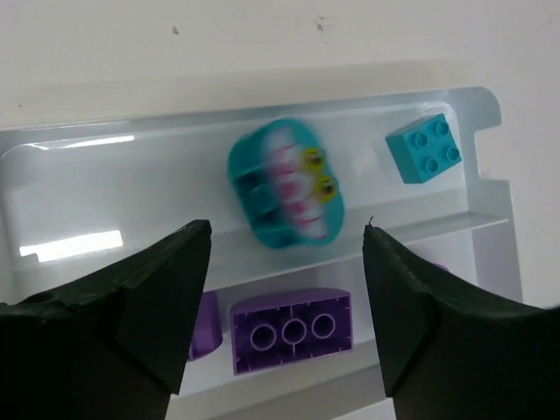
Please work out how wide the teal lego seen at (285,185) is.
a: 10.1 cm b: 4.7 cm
b

